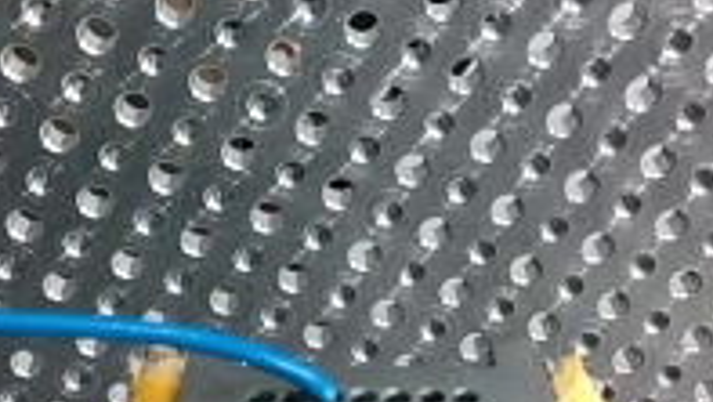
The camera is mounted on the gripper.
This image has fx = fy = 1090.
Input: is the surface at [457, 139] more distant from the lens than the surface at [682, 400]
Yes or no?
Output: no
Input: How far does the surface at [27, 237] lie from the point of view of this shot?
Output: It's about 28.6 centimetres away.
Input: Depth check: is the surface at [674, 88] in front of the surface at [653, 385] from the camera's point of view? Yes or no?
Output: yes
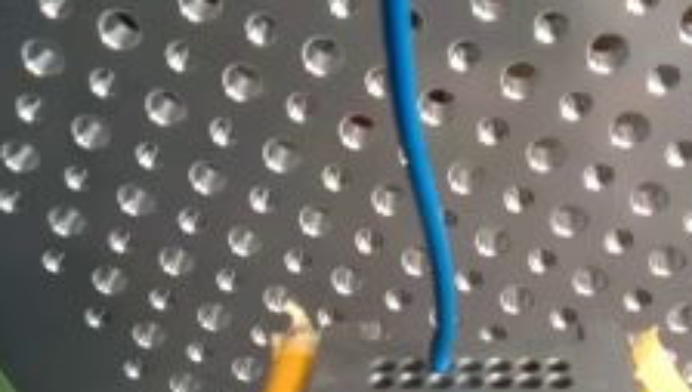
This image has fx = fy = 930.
Input: How far does the surface at [529, 128] lie from the point of view of this shot?
Output: It's about 21.5 centimetres away.
